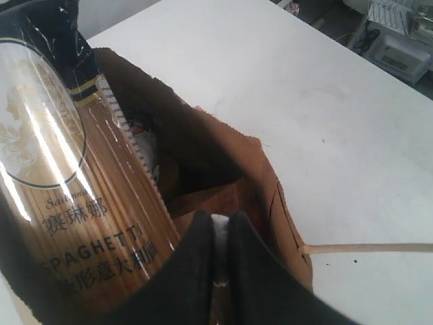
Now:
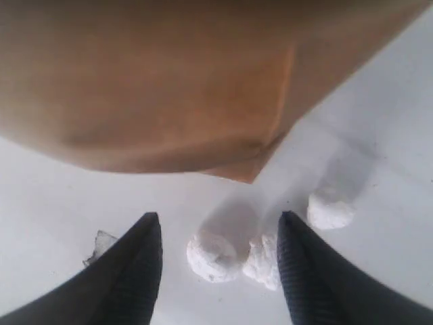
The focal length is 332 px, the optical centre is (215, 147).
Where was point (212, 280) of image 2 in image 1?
out of view
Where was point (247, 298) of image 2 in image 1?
out of view
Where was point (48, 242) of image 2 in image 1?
out of view
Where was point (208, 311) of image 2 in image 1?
out of view
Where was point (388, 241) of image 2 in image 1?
out of view
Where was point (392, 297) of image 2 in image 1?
on the gripper
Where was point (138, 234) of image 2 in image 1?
on the gripper
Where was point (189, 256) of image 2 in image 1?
out of view
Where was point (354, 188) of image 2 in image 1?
out of view
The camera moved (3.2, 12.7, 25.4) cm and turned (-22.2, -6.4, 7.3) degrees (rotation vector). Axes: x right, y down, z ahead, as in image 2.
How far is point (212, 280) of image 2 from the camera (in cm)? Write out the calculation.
In image 1: out of view, so can't triangulate
Depth ~ 14.6 cm
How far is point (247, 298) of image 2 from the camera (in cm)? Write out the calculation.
In image 1: out of view, so can't triangulate
Depth ~ 14.6 cm
